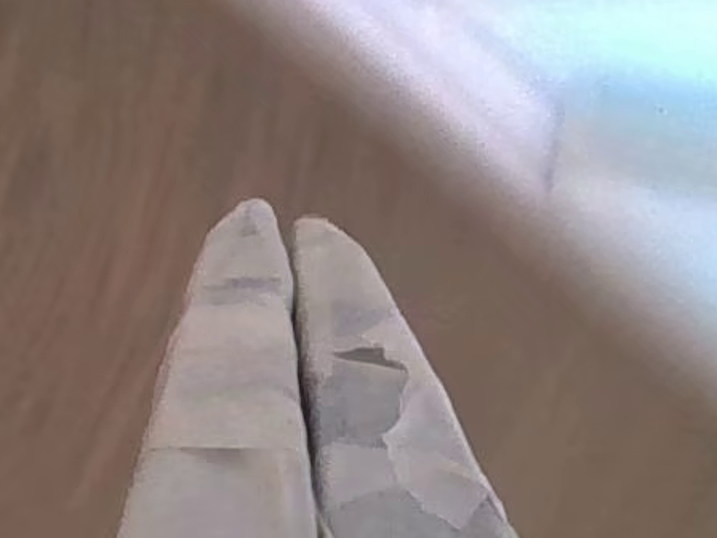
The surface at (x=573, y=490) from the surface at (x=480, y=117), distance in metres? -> About 0.34 meters.
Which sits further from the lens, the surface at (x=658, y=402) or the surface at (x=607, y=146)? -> The surface at (x=658, y=402).
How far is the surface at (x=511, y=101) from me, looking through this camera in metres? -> About 0.67 meters.
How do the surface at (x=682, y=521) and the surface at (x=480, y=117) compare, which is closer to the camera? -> The surface at (x=480, y=117).
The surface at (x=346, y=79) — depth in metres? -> About 0.68 meters.
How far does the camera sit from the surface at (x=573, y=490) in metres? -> About 0.89 meters.
